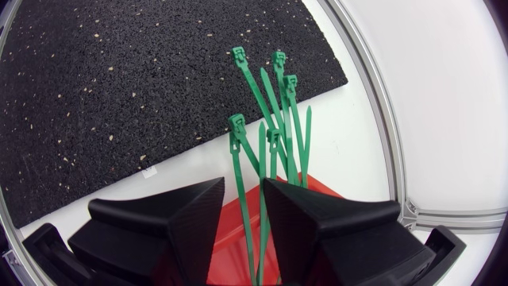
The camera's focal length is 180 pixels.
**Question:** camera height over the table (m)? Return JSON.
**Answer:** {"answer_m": 0.182}

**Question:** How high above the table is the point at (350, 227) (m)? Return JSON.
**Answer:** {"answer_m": 0.155}

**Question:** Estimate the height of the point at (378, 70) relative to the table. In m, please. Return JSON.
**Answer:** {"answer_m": 0.037}

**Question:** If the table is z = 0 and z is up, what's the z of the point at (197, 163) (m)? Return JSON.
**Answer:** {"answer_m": 0.000}

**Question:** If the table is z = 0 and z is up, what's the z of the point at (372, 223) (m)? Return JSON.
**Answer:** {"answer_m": 0.158}

